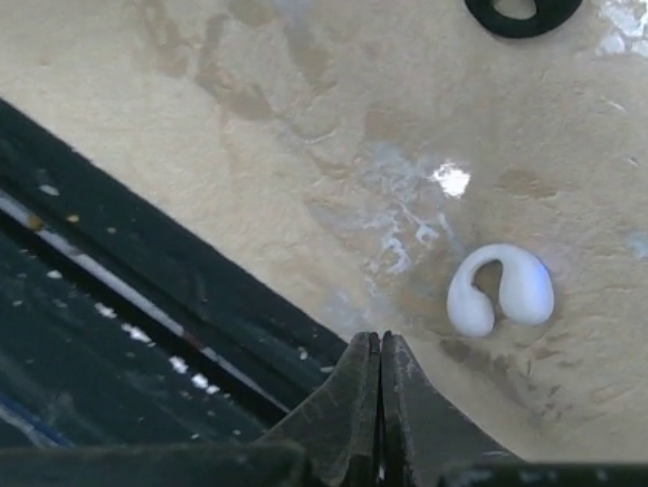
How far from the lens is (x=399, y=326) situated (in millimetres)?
173

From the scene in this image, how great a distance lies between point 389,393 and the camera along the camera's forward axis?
10.0 cm

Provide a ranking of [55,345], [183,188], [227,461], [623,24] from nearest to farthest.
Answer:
[227,461], [623,24], [183,188], [55,345]

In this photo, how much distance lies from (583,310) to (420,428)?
0.287ft

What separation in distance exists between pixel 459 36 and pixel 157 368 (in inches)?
5.48

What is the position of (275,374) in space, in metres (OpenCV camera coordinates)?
(-0.015, 0.041, 0.193)

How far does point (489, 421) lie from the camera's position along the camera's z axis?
0.560 feet

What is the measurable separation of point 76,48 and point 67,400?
0.119 meters

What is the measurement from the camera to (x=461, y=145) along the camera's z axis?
15.3cm

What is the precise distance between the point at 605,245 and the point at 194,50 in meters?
0.121

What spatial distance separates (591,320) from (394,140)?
0.070 metres

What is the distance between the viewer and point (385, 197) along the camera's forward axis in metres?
0.165

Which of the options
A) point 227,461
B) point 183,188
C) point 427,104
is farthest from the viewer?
point 183,188

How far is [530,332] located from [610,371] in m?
0.023

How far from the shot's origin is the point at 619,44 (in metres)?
0.134

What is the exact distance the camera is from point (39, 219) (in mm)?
213

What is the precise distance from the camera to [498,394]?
0.167m

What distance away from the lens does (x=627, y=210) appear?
14.2 centimetres

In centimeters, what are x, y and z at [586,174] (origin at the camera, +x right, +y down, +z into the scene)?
(6.4, -1.7, 14.4)

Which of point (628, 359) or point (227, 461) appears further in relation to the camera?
point (628, 359)

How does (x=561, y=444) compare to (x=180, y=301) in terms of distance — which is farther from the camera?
(x=180, y=301)

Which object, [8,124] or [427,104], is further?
[8,124]

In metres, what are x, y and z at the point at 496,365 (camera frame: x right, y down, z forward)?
(0.048, 0.034, 0.165)
